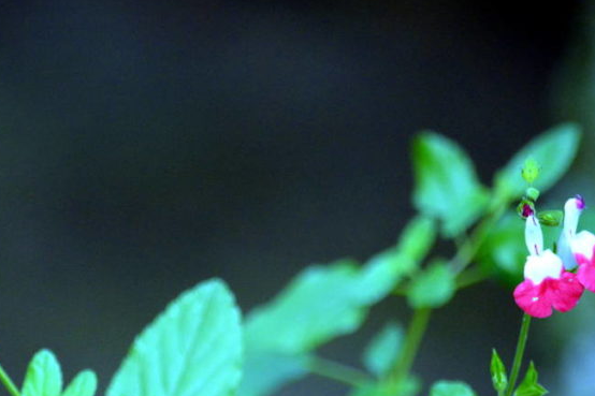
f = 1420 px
does the pink flower at pixel 545,276 exceed 5 in in distance from the camera -> yes
How far away does pixel 437,214 sit from the point where this was shot? -> 14.5 in
Which object lies further away from the lens, pixel 588,267 or pixel 431,166? -> pixel 431,166
From the camera, how far is pixel 206,337? -> 11.0 in
